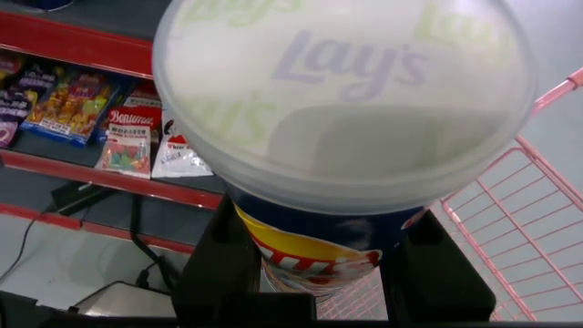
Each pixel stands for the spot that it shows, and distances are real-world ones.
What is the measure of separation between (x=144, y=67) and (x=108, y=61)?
1.60 inches

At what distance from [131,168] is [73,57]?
39.5 cm

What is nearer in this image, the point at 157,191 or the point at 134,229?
the point at 157,191

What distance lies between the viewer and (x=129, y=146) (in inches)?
27.28

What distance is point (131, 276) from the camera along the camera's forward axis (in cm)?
104.9

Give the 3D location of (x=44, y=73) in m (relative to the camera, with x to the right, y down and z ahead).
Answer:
(-0.644, -0.242, 0.788)

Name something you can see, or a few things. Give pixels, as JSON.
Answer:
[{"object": "pink wire cart", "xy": [547, 210]}]

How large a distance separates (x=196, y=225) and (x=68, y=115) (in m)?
0.519

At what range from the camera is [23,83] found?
773 millimetres

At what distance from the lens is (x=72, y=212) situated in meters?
1.045

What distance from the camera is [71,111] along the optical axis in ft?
2.351

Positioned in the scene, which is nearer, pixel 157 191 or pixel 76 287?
pixel 157 191

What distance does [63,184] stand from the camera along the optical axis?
3.465ft

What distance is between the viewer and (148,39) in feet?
1.025

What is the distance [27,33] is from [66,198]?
2.913 feet

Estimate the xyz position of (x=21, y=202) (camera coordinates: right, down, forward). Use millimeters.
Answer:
(-917, 130, 1030)

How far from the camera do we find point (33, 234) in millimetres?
1082
